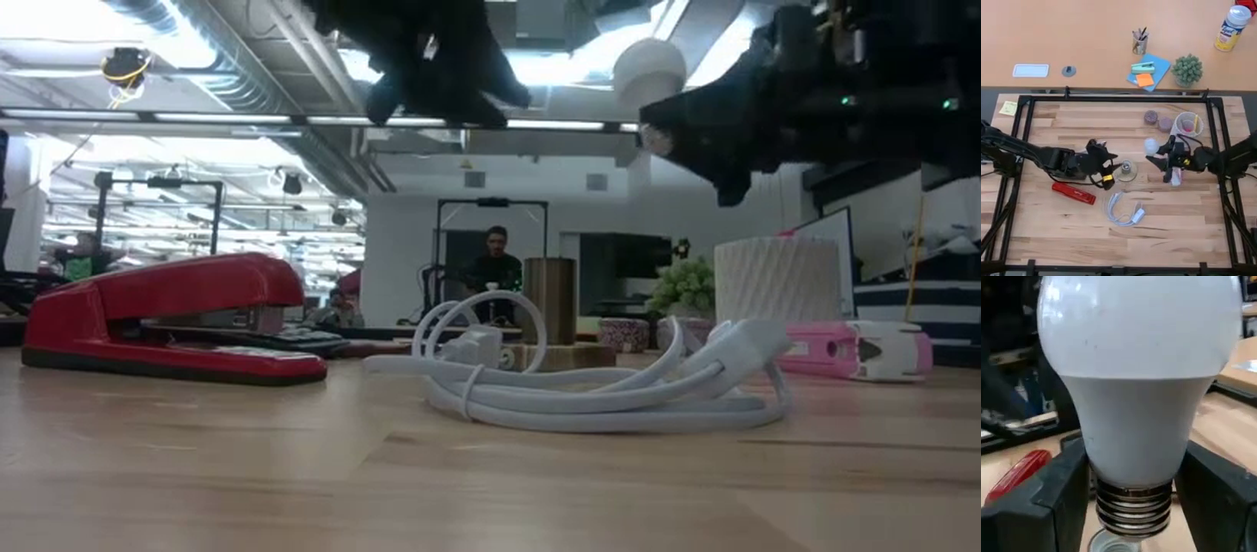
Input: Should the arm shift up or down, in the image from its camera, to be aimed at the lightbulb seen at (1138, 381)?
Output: Up.
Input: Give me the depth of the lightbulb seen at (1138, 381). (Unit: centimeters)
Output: Around 6.5 cm.
